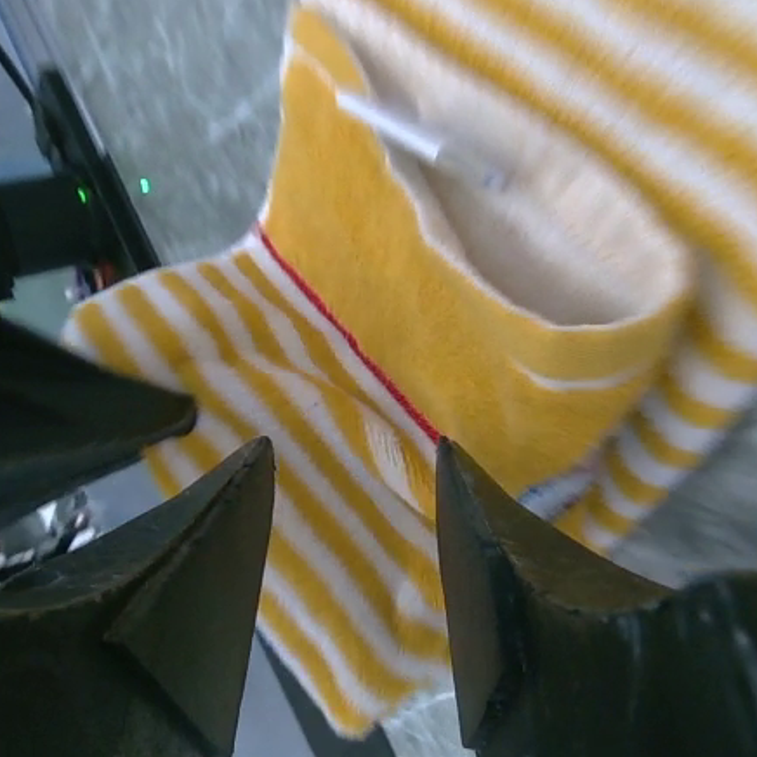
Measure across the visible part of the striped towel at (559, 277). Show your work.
Real span: about 17.0 cm
Opposite edges: (293, 11), (719, 437)
Span in pixels = sqrt((719 - 293)^2 + (437 - 11)^2) = 602 px
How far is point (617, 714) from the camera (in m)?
0.05
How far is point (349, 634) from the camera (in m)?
0.21
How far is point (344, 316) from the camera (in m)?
0.24
